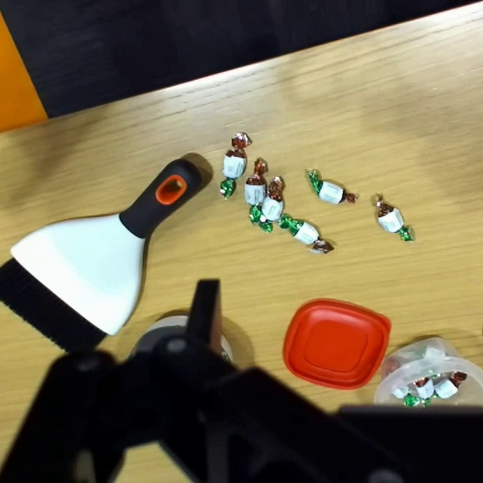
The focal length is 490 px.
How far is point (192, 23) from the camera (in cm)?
121.9
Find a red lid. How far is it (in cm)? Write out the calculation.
Pixel: (335, 346)
Opposite edges: (288, 328), (381, 359)
Size in pixels = √((381 − 288)² + (359 − 328)²) = 98 px
True size ≈ 11.5 cm
Depth = focal length × true size / size in pixels = 490 × 11.5 / 98 = 57.5 cm
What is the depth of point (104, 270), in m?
0.529
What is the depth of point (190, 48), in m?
1.245
